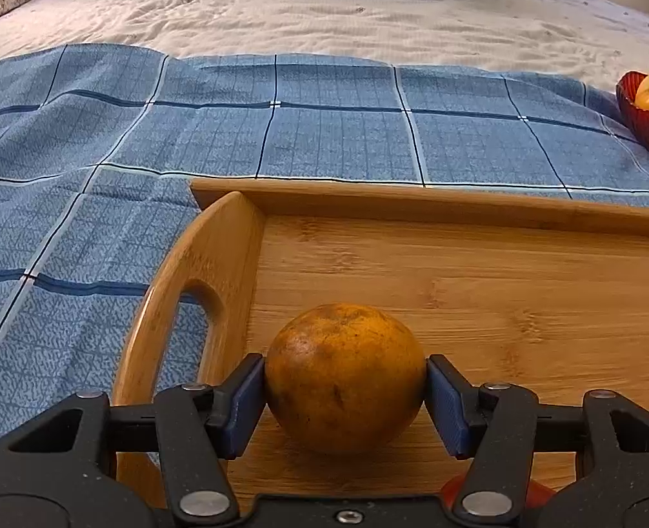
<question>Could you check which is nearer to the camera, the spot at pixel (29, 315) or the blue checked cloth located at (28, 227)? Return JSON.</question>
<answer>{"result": "spot at pixel (29, 315)"}</answer>
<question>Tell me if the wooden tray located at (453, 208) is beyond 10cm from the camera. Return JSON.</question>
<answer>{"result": true}</answer>
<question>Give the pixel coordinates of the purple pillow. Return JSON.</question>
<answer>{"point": null}</answer>
